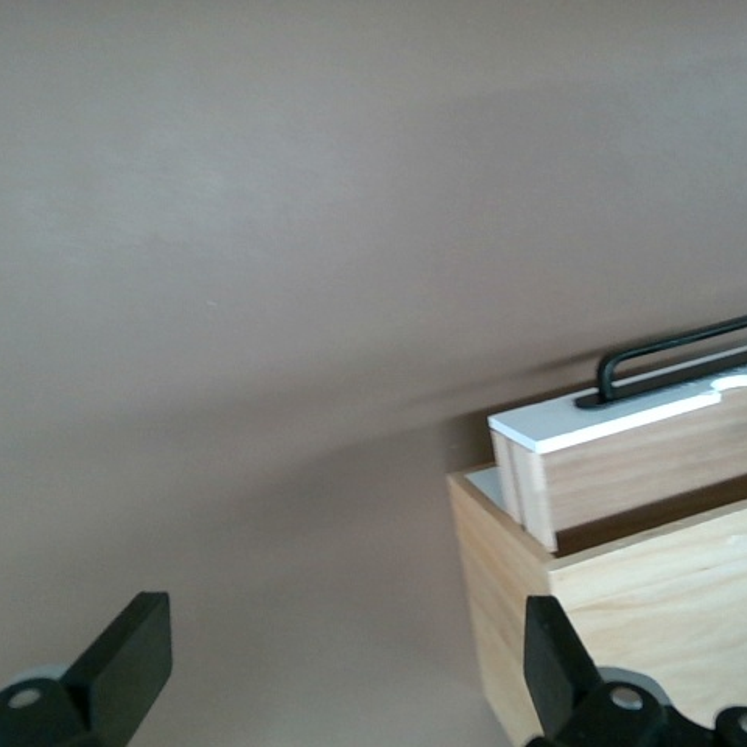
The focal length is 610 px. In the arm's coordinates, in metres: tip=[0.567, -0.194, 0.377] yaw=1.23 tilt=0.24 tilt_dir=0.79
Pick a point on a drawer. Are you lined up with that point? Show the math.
Drawer: at (677, 410)
Where the gripper would land: (281, 372)
Gap right in the picture ≈ 0.256 m
Gap up in the picture ≈ -0.009 m
Picture right, in the arm's axes = (cos(yaw), sin(yaw)) = (cos(1.23), sin(1.23)) = (0.334, 0.942)
Picture up, in the arm's axes = (-sin(yaw), cos(yaw)) = (-0.942, 0.334)
Move = gap right × picture right + gap up × picture up = 0.256 × (0.334, 0.942) + (-0.009) × (-0.942, 0.334) = (0.094, 0.238) m
Target = tip + move = (0.567, -0.194) + (0.094, 0.238) = (0.661, 0.044) m
Length of the move = √(0.094² + 0.238²) = 0.256 m
Lined up (within 0.02 m)? 0.256 ≥ 0.02, so no
